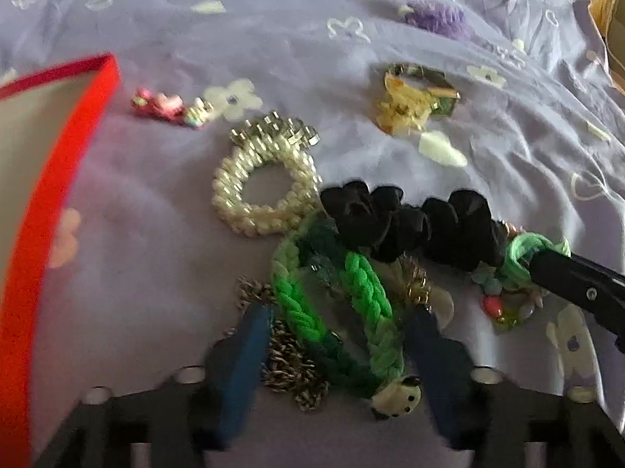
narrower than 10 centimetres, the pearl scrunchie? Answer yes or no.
yes
